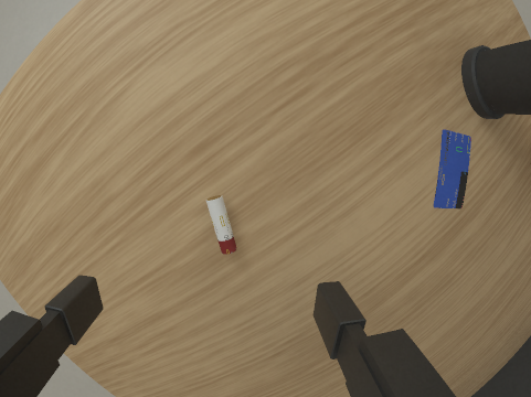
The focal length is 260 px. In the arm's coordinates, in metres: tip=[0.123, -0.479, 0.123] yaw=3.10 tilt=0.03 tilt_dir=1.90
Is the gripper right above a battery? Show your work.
Battery: pixel (221, 224)
Where the gripper would land: (218, 222)
Error right in the picture ≈ 0.003 m
Error up in the picture ≈ -0.002 m
Picture right, in the arm's axes = (cos(yaw), sin(yaw)) = (cos(3.10), sin(3.10)) = (-0.999, 0.042)
Picture up, in the arm's axes = (-sin(yaw), cos(yaw)) = (-0.042, -0.999)
Move = error right · picture right + error up · picture up = 0.003 · (-0.999, 0.042) + (-0.002) · (-0.042, -0.999) = (-0.003, 0.002) m
Goal = tip + move = (0.123, -0.479) + (-0.003, 0.002) = (0.120, -0.477) m
Length of the move = √((-0.003)² + 0.002²) = 0.004 m
Lined up (within 0.02 m)? 0.004 < 0.02, so yes
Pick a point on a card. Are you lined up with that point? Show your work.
Card: pixel (453, 170)
Where the gripper would land: (218, 222)
Error right in the picture ≈ 0.256 m
Error up in the picture ≈ 0.047 m
Picture right, in the arm's axes = (cos(yaw), sin(yaw)) = (cos(3.10), sin(3.10)) = (-0.999, 0.042)
Picture up, in the arm's axes = (-sin(yaw), cos(yaw)) = (-0.042, -0.999)
Move = error right · picture right + error up · picture up = 0.256 · (-0.999, 0.042) + 0.047 · (-0.042, -0.999) = (-0.258, -0.036) m
Goal = tip + move = (0.123, -0.479) + (-0.258, -0.036) = (-0.135, -0.515) m
Length of the move = √((-0.258)² + (-0.036)²) = 0.260 m
Lined up (within 0.02 m)? 0.260 ≥ 0.02, so no
